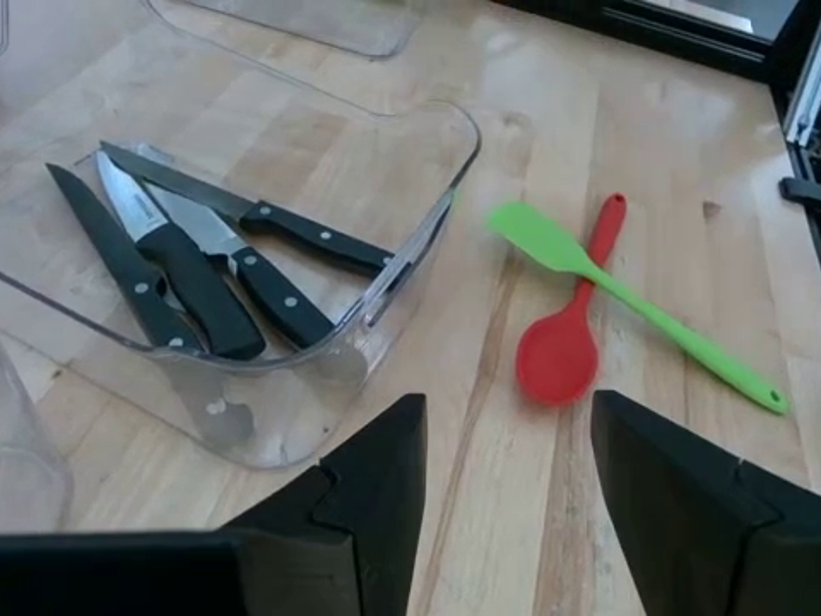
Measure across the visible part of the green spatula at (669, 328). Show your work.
Actual size ~ 19.6 cm
Edge pixels: (499, 209), (786, 410)
Apparent size = sqrt((786 - 499)**2 + (410 - 209)**2) = 350 px
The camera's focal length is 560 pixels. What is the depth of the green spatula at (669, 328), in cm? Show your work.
Depth = focal length * actual size / apparent size = 560 * 19.6 / 350 = 31.4 cm
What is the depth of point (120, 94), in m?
0.373
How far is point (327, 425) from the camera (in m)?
0.252
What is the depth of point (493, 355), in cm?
29.3
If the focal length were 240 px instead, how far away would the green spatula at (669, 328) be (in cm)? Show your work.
Depth = focal length * actual size / apparent size = 240 * 19.6 / 350 = 13.4 cm
